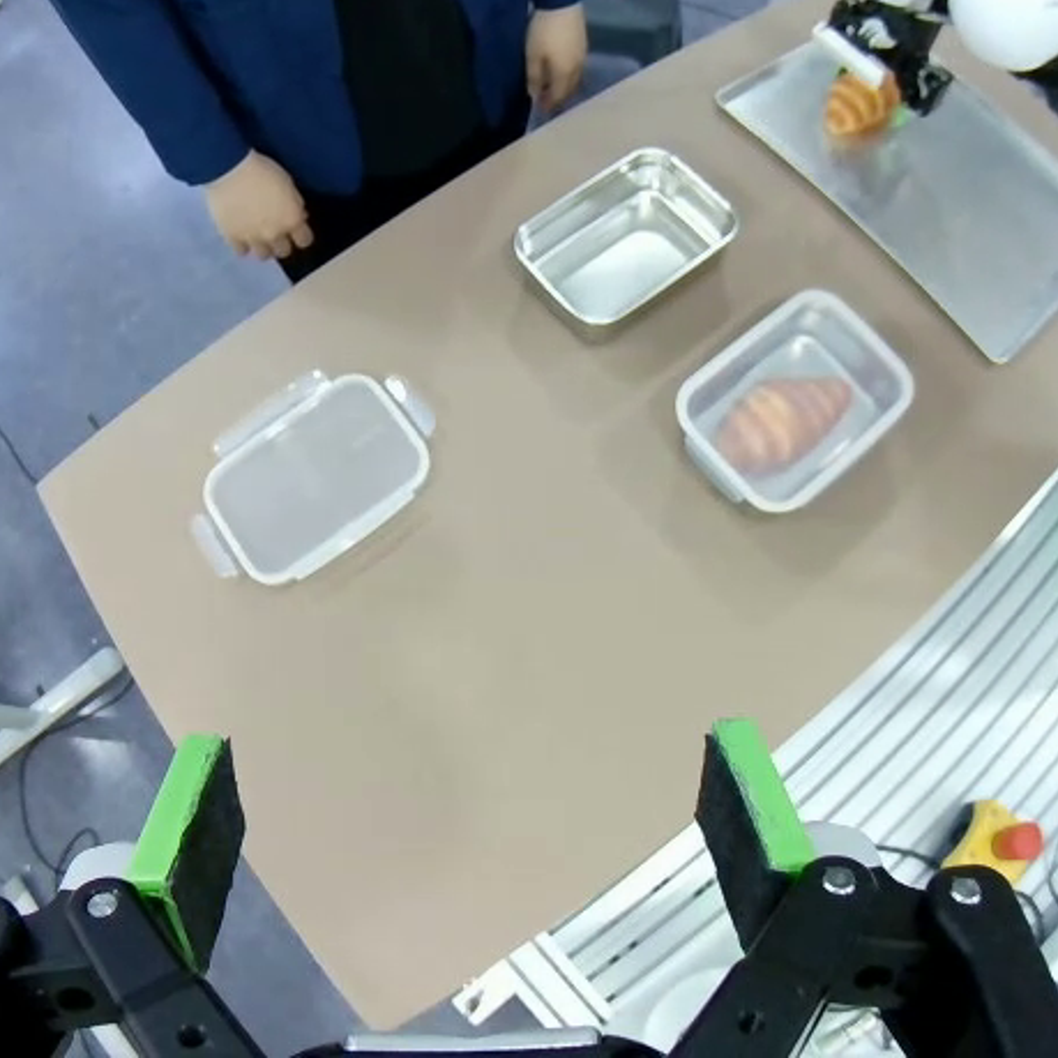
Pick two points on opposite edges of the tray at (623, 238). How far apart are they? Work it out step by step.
Actual size ≈ 12.2 cm
Edge pixels: (585, 184), (667, 287)
Size in the image = √((667 - 585)² + (287 - 184)²) = 132 px
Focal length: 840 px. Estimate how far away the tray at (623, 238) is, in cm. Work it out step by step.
Depth = focal length · actual size / size in the image = 840 · 12.2 / 132 = 77.6 cm
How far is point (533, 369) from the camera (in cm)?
72.8
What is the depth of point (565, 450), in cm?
70.4
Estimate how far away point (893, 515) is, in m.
0.660
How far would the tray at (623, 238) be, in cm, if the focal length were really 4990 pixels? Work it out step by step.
Depth = focal length · actual size / size in the image = 4990 · 12.2 / 132 = 461.2 cm
